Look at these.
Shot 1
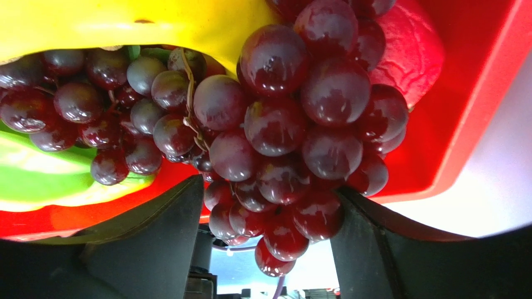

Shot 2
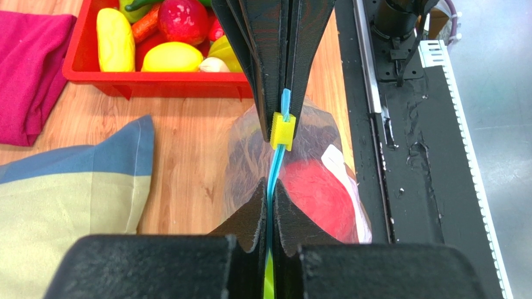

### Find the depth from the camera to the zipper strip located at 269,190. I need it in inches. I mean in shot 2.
5.0

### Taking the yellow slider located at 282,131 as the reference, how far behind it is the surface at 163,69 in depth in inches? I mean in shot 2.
10.8

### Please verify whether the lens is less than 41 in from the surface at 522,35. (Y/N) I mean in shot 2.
Y

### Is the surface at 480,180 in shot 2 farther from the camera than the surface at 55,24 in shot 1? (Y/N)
Y

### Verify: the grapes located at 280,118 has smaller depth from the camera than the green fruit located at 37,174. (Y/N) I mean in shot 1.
Y

